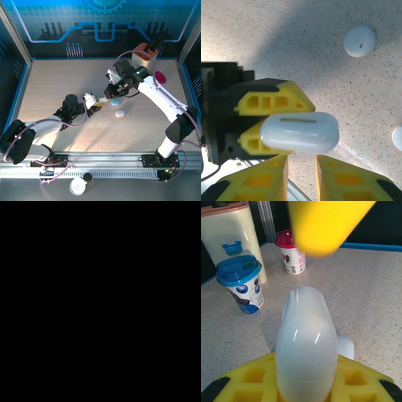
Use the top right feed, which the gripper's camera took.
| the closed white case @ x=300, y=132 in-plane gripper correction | left 0 mm; up 4 mm |
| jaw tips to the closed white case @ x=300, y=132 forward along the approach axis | 24 mm |
